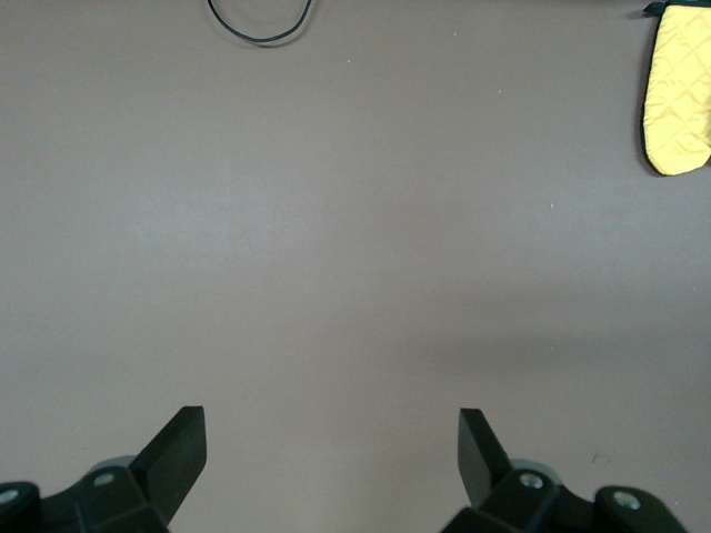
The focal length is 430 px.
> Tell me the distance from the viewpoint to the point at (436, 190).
61.8 centimetres
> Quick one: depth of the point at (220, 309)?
63.2 centimetres
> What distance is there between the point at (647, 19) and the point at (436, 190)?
38.1 centimetres
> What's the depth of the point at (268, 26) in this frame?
61.1 centimetres
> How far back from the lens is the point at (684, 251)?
61.9 centimetres
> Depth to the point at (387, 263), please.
62.4 centimetres
